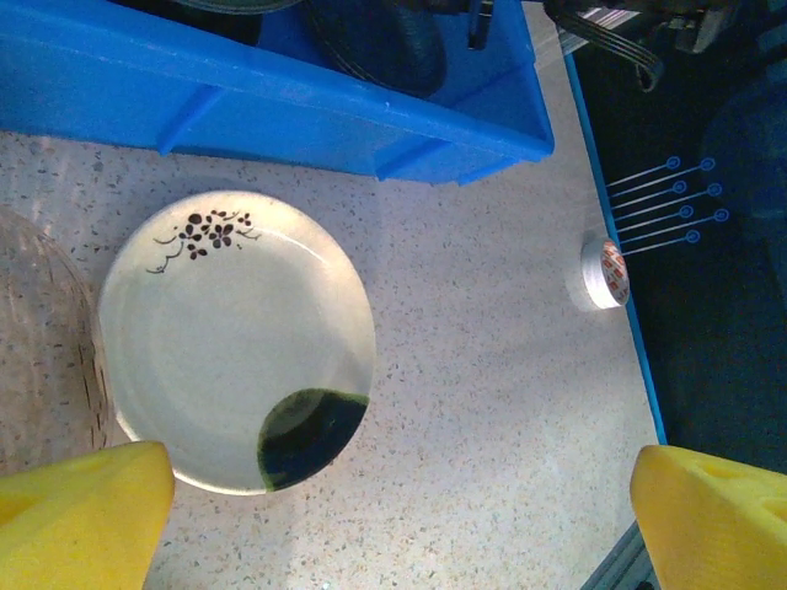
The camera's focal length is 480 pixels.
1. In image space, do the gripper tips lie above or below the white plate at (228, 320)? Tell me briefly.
The gripper tips appear below the white plate at (228, 320) in the shot.
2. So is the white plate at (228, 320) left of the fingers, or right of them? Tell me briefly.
Going by the photo, left.
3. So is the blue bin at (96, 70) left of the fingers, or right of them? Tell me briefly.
Going by the photo, left.
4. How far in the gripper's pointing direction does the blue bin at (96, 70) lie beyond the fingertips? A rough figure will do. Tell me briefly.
Approx. 11 centimetres.
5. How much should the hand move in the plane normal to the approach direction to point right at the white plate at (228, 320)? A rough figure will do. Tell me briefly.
You'd move 9 centimetres to the left and 5 centimetres down.
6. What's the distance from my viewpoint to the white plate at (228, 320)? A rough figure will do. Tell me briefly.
Around 25 centimetres.
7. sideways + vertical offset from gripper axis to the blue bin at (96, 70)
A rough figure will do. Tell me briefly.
It's 10 centimetres to the left and 7 centimetres up.
